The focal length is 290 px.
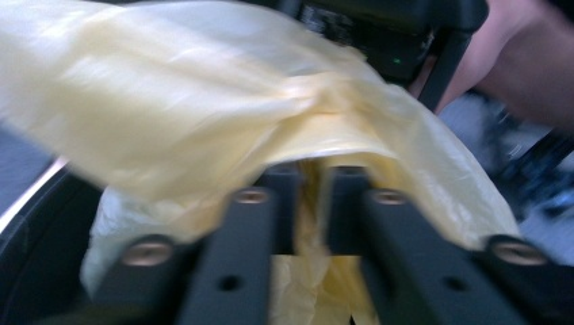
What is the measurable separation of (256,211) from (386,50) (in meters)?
0.070

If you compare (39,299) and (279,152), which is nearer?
(279,152)

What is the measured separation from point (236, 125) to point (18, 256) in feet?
0.493

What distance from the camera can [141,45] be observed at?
0.097 meters

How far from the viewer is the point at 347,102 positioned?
0.345 ft

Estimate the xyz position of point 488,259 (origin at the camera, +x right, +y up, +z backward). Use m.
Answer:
(0.041, -0.020, -0.060)

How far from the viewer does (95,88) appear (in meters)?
0.093

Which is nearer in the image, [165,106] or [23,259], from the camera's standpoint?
[165,106]

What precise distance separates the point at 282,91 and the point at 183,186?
4.8 cm

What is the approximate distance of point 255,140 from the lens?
9.8 cm

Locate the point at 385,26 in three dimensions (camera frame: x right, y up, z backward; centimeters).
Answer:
(3.3, 4.5, -9.7)

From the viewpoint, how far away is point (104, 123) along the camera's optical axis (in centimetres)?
9.5

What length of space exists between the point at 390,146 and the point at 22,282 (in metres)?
0.195

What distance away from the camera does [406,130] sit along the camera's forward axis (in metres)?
0.102

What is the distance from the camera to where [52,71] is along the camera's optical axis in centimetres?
9.3

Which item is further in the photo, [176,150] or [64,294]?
[64,294]

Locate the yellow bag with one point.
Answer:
[307, 203]

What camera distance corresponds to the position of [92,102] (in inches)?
3.70
